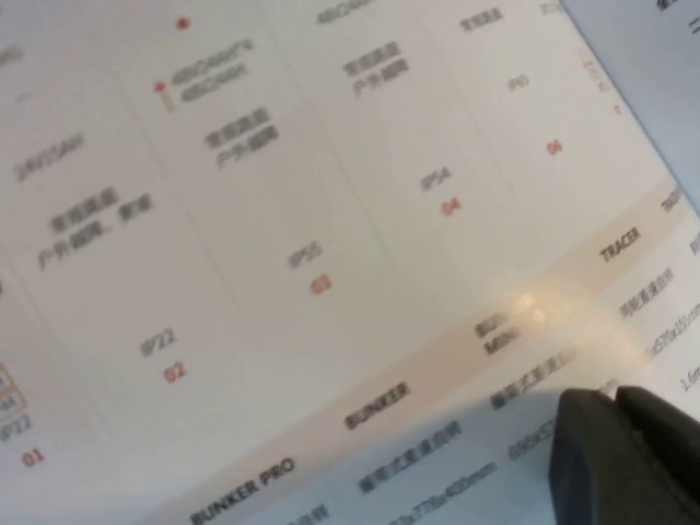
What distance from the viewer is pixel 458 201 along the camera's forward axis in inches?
5.25

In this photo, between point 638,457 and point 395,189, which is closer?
point 638,457

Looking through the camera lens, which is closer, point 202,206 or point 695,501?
point 695,501

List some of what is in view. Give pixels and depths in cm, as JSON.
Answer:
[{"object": "printed page", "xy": [329, 219], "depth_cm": 12.6}]

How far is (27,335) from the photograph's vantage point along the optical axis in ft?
0.37

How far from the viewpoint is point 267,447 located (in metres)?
0.12

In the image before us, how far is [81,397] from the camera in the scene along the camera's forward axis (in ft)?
0.37

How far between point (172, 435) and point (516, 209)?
0.262 ft

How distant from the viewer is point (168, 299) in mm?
119

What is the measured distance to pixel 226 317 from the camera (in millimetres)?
120

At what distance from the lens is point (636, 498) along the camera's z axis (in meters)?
0.08

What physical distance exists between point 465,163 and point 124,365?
3.00 inches

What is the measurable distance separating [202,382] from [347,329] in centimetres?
2.8

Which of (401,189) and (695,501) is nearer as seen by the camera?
(695,501)

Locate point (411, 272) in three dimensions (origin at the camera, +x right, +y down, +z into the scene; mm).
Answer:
(13, 0, 129)

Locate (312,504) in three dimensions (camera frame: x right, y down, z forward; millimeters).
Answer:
(-6, 43, 123)

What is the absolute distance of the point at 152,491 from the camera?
4.45 inches
